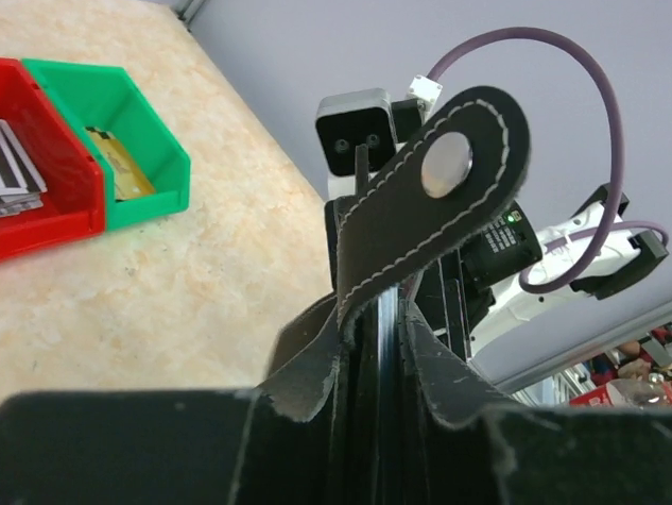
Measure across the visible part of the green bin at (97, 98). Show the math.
Physical size: about 18.3 cm
Edges: (83, 65), (159, 216)
Size in the image = sqrt((159 - 83)^2 + (216 - 65)^2) = 169 px
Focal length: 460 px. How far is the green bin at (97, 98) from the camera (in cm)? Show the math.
Depth = focal length * physical size / size in the image = 460 * 18.3 / 169 = 49.8 cm
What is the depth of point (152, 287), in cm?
51.3
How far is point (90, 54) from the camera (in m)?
0.642
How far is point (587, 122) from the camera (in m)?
0.773
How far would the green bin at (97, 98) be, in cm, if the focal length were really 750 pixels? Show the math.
Depth = focal length * physical size / size in the image = 750 * 18.3 / 169 = 81.2 cm
